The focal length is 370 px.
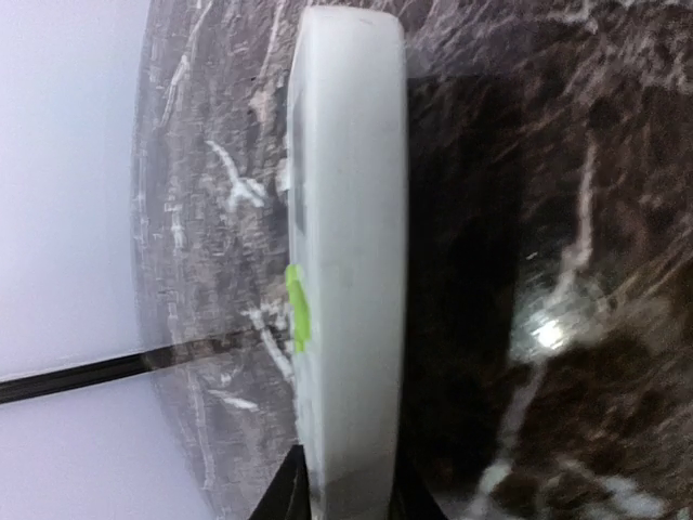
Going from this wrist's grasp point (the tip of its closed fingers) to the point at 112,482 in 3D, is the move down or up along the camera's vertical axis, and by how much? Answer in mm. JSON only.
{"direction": "down", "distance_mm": 291}

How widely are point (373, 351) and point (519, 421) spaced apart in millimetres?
41

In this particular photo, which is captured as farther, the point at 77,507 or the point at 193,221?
the point at 77,507

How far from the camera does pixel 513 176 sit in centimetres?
6.4

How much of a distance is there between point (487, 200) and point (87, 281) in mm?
601

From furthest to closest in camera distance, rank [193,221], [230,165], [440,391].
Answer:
[193,221]
[230,165]
[440,391]

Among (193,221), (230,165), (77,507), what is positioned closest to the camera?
(230,165)

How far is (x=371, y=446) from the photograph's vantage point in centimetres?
6.1

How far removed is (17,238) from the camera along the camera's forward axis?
38.9 centimetres

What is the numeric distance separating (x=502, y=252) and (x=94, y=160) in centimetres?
50.8

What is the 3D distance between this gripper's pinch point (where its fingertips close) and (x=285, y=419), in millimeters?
73

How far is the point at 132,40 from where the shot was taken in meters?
0.35

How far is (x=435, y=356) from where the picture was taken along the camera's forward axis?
8.6cm

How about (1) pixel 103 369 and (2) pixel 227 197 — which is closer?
(2) pixel 227 197

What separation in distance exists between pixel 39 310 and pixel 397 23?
654mm

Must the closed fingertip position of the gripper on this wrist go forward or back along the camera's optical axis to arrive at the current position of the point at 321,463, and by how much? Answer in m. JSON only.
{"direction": "back", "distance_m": 0.031}

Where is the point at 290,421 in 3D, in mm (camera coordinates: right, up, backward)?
(-21, -71, -154)

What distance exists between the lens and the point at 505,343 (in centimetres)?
7.1

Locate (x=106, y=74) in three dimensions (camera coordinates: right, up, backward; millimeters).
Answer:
(-284, 230, -356)

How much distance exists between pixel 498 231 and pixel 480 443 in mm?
50

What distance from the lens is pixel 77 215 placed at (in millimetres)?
431

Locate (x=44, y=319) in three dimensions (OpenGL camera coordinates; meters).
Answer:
(-0.484, -0.095, -0.477)

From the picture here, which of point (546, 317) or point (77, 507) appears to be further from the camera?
point (77, 507)

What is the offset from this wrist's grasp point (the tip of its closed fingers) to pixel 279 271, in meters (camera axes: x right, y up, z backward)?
(-0.024, 0.050, -0.047)

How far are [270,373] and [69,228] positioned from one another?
0.46 m

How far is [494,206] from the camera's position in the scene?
0.225 ft

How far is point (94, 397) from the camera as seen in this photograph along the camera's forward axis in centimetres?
55.7
